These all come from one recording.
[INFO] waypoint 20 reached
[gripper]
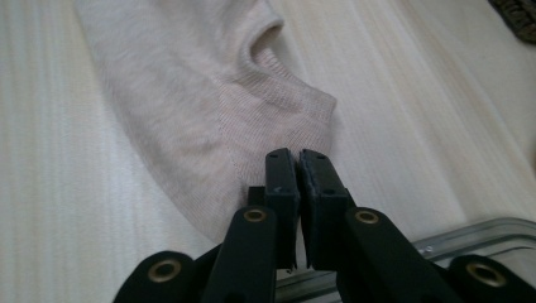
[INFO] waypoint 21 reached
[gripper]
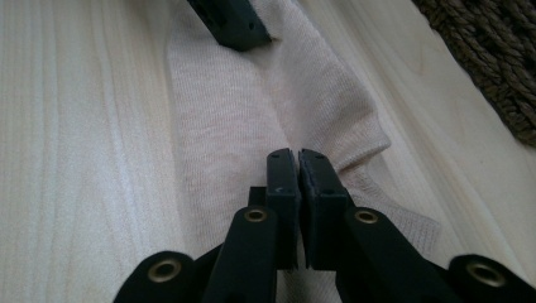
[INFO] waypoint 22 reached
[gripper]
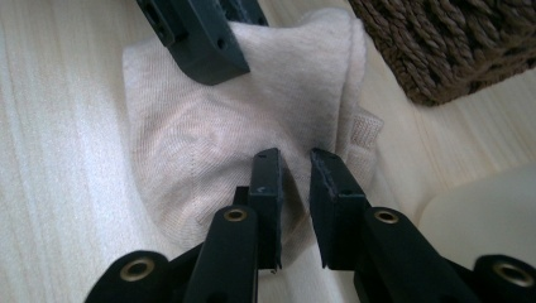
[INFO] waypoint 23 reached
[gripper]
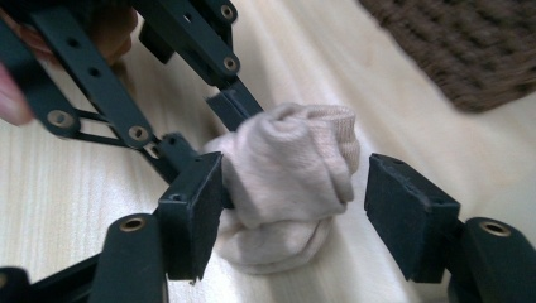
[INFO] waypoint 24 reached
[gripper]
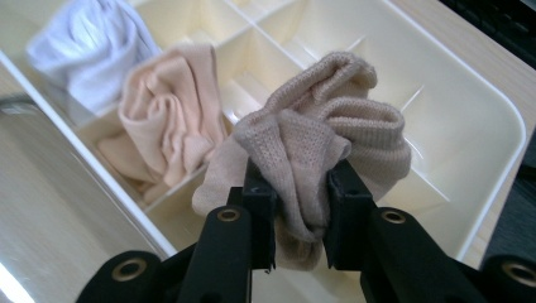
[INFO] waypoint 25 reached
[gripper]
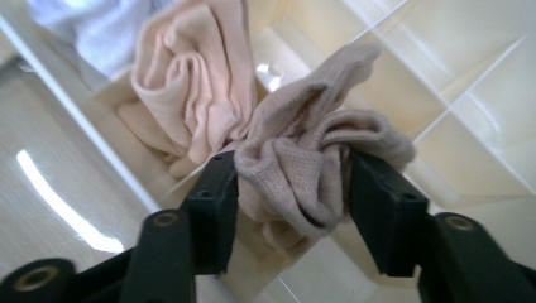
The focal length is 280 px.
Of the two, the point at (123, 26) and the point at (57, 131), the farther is the point at (57, 131).
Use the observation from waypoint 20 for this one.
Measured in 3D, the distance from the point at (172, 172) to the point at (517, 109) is 16.1 centimetres.
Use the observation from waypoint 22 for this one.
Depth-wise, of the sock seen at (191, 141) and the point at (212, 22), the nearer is the point at (212, 22).
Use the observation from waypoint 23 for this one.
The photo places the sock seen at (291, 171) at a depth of 8.8 centimetres.
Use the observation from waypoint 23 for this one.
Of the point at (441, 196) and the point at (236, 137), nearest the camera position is the point at (441, 196).
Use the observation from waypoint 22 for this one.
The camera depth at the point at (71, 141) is 11.7 centimetres.
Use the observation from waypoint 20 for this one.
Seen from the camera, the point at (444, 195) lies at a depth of 11.6 centimetres.
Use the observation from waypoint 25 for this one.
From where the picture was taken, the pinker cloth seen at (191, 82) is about 12.2 centimetres away.
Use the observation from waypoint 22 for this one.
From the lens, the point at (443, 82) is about 12.2 centimetres away.
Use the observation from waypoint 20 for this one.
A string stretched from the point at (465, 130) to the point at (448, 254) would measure 5.8 centimetres.
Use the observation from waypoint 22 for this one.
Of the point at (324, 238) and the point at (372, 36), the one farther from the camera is the point at (372, 36).
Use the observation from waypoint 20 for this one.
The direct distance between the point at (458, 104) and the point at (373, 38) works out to 5.3 centimetres.
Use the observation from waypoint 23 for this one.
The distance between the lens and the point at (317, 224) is 9.5 centimetres.
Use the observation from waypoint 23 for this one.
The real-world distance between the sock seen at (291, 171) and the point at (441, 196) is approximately 4.1 centimetres.
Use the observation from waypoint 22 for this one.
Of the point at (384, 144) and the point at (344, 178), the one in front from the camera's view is the point at (344, 178).
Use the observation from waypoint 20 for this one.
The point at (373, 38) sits 14.3 centimetres from the camera.
